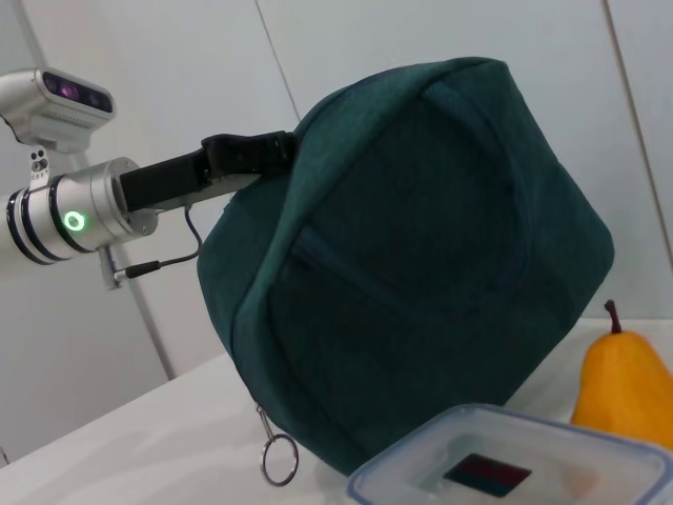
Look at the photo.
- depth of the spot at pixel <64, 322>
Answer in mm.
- ~1224 mm
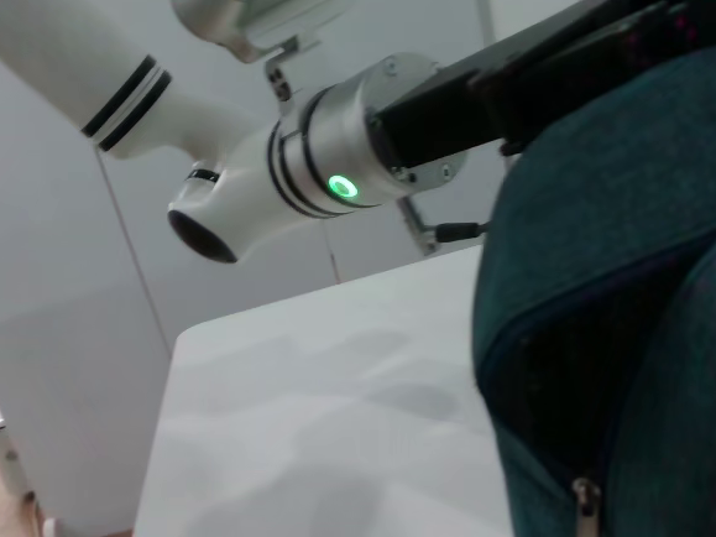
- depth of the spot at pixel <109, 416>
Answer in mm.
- ~1423 mm
